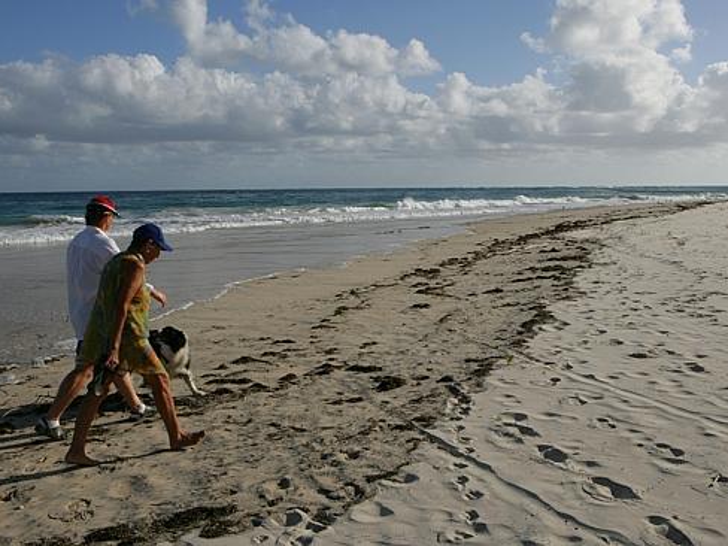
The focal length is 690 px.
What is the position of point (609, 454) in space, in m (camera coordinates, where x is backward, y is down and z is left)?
(-4.10, 1.06, -1.43)

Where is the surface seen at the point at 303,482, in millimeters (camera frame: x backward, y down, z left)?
(-3904, 1189, 344)

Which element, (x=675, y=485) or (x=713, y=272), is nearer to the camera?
(x=675, y=485)

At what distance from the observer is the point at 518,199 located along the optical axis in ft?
208

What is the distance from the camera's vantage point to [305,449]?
4.42 m

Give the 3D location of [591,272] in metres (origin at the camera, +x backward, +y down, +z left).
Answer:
(-11.33, -0.01, -3.66)

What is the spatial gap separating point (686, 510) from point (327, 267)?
452 inches

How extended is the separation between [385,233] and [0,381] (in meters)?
19.4

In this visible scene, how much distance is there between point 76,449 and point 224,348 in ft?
11.0

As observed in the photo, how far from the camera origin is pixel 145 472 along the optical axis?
13.6ft

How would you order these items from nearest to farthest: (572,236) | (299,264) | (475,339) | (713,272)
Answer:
1. (475,339)
2. (713,272)
3. (299,264)
4. (572,236)

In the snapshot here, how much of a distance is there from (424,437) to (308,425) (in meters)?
0.88

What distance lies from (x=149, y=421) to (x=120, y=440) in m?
0.42

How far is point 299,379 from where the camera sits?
6143 mm

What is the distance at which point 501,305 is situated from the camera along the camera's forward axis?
9.23m

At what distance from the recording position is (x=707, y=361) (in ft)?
19.3

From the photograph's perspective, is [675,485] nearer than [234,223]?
Yes

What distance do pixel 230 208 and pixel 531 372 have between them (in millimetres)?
43517

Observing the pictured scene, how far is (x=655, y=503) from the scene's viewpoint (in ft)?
11.4

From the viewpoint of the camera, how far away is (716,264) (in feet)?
36.9

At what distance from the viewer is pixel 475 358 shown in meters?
6.48

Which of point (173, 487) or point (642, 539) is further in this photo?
point (173, 487)

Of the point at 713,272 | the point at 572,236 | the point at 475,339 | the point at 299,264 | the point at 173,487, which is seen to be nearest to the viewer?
the point at 173,487
